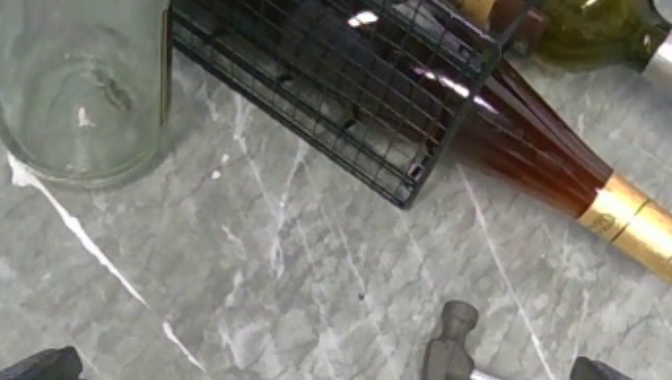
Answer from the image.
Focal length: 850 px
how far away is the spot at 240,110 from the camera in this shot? ~445 mm
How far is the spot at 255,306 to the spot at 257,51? ~130 mm
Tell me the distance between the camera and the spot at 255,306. ~400 mm
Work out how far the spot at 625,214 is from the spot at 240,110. ~200 mm
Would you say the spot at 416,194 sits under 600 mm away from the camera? Yes
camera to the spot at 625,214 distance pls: ~399 mm
